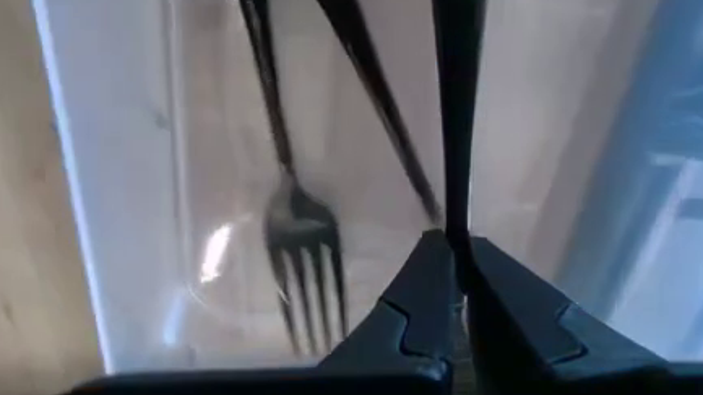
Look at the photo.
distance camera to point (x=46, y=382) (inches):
8.2
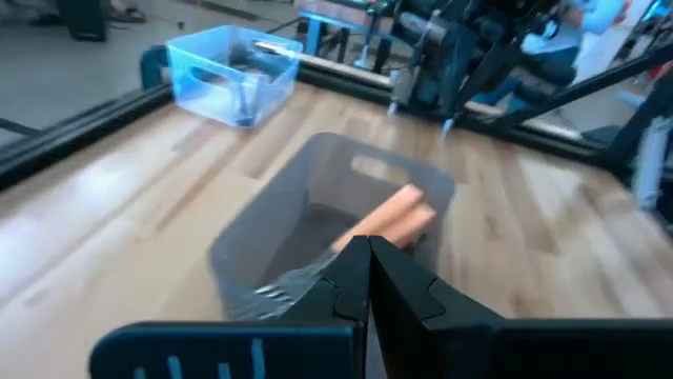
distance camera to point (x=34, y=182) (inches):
12.2
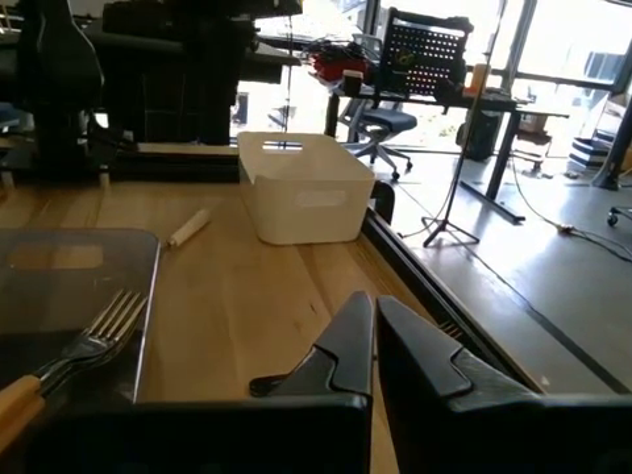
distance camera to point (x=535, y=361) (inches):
65.8
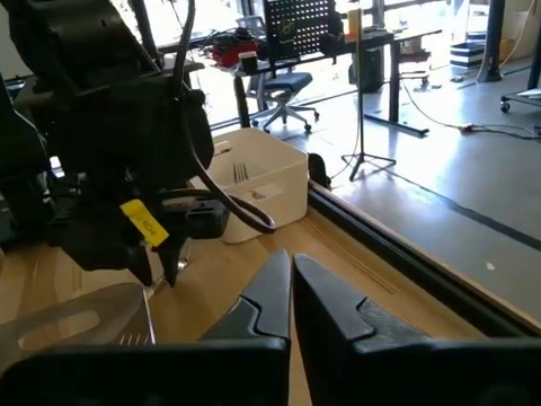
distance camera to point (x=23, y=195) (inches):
20.0
